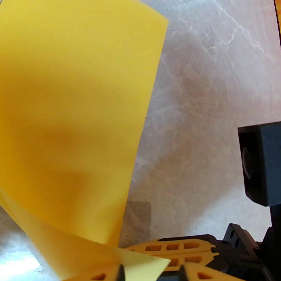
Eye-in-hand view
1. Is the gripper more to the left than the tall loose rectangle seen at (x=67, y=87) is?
no
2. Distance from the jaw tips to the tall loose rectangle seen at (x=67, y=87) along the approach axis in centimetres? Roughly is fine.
6
